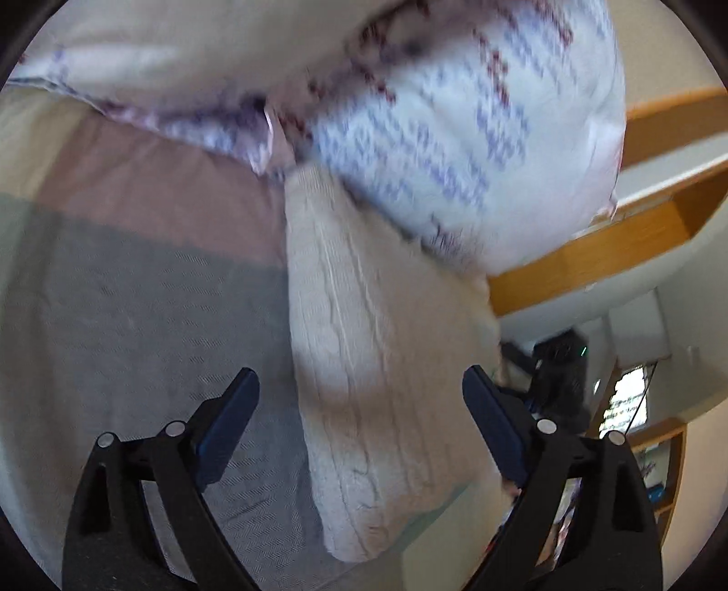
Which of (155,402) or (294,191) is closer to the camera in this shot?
(155,402)

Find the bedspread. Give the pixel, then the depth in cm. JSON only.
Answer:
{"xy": [137, 318], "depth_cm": 8.2}

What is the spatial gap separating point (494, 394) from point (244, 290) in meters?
0.12

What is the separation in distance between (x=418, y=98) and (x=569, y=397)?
0.31 m

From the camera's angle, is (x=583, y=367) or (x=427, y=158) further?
(x=583, y=367)

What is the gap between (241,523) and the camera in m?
0.08

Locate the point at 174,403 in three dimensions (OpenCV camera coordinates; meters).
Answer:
(-0.072, 0.040, 0.084)

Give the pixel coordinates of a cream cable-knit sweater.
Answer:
(378,364)

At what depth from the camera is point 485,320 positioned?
437 mm

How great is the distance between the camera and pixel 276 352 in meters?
0.14

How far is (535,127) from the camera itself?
0.537 feet

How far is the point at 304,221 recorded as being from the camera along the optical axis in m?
0.17

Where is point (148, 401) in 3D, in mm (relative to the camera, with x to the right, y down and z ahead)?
(-79, 38, 76)

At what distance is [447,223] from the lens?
27.6cm

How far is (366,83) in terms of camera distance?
6.18 inches

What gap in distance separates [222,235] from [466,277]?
354 millimetres

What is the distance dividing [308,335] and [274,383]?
0.117ft

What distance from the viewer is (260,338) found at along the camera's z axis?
12.8 centimetres

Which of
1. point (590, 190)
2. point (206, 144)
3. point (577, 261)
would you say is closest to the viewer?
point (206, 144)
